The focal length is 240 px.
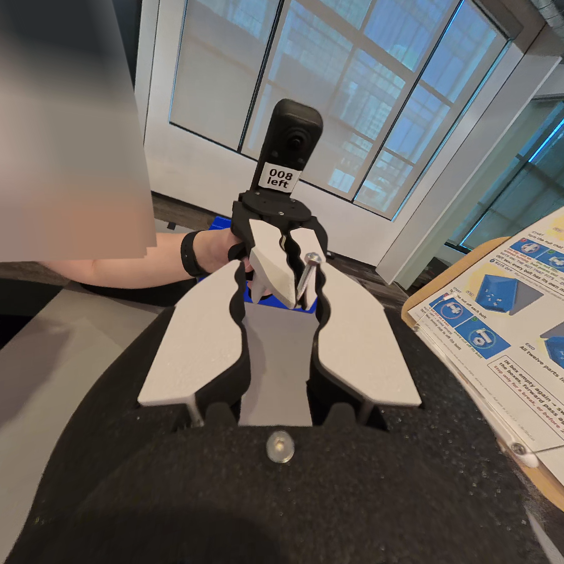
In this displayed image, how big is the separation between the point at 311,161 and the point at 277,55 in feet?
3.238

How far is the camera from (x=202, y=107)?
2.318 meters

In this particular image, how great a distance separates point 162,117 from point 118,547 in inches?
116.85

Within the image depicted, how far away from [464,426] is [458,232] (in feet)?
15.209

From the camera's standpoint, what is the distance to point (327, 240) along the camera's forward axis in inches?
8.75

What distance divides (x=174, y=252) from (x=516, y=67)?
408.5cm

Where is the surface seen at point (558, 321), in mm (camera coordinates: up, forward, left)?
(-52, 312, -364)

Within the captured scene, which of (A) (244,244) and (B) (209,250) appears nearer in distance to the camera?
(A) (244,244)

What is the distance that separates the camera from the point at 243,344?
76 millimetres

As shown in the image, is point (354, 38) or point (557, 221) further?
point (354, 38)

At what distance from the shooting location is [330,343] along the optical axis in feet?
0.253

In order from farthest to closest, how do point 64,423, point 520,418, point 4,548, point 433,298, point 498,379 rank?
point 433,298 > point 498,379 > point 520,418 > point 64,423 > point 4,548

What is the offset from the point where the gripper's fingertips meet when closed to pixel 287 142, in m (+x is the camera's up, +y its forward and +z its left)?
(0.115, 0.069, -0.006)

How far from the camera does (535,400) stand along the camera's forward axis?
0.291 metres

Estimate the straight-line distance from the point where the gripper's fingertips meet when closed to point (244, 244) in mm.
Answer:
75

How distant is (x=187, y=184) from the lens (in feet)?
8.598

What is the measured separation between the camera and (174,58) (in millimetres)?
2055

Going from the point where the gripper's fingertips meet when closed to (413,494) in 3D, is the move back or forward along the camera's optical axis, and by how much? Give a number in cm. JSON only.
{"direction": "back", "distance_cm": 10.0}

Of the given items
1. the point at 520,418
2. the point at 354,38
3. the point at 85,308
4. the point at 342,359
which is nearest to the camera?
the point at 342,359

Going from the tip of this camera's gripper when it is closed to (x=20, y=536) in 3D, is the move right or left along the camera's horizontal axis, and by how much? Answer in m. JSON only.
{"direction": "left", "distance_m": 0.044}

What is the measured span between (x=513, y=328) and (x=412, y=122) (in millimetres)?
3302

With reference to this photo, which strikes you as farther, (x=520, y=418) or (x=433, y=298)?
(x=433, y=298)

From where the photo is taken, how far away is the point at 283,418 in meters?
0.341

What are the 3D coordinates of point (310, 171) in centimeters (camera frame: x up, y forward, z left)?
(133.7, 286.1, -34.3)

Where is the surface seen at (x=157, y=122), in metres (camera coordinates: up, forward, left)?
(1.535, 2.275, 1.199)

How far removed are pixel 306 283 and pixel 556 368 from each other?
363 mm

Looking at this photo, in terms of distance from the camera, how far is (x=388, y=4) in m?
2.151
